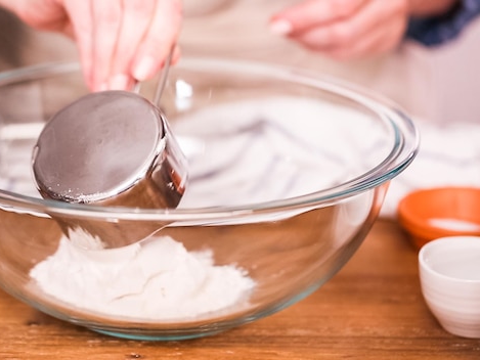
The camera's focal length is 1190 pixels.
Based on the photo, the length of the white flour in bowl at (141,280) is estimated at 4 inches.
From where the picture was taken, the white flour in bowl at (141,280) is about 24 inches away.
